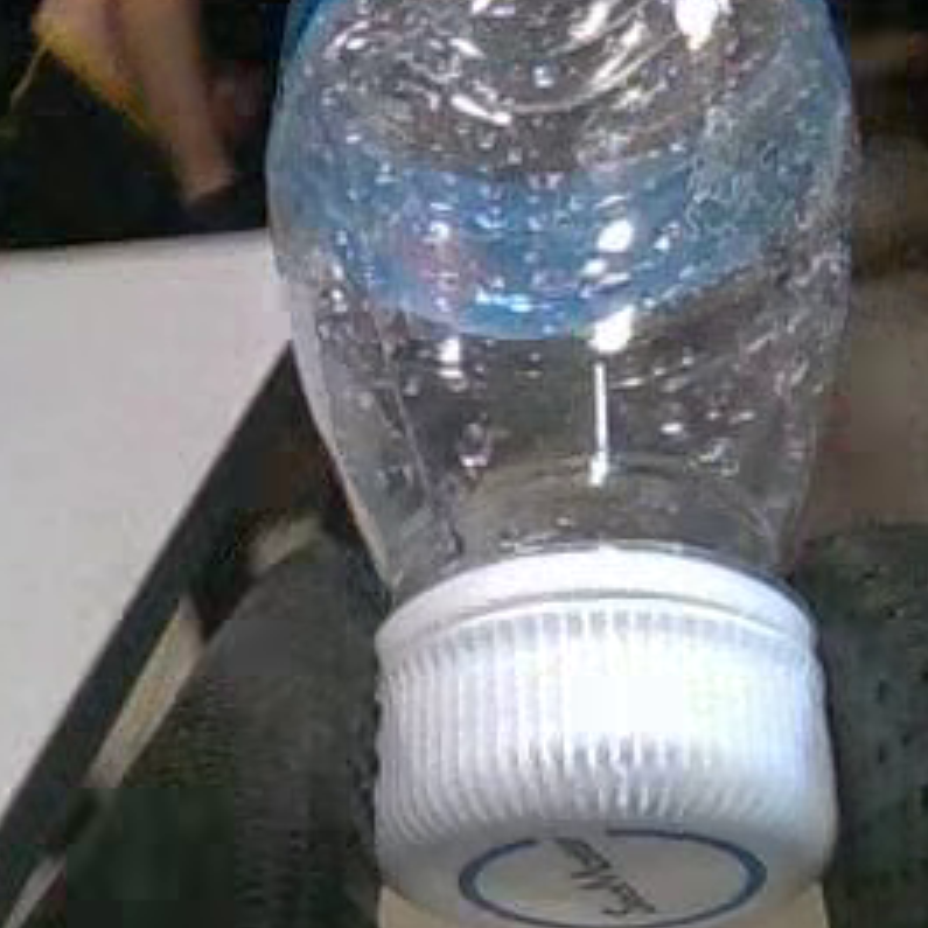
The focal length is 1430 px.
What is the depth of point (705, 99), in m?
0.105
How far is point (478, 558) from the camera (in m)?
0.090
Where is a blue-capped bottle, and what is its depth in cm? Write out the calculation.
Location: (565, 141)
Endpoints: (295, 302), (842, 302)
Apparent size = 842 - 295 = 547 px
Actual size ≈ 4.3 cm
Distance = focal length · actual size / apparent size = 1430 · 4.3 / 547 = 11.2 cm
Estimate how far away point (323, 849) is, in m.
0.070
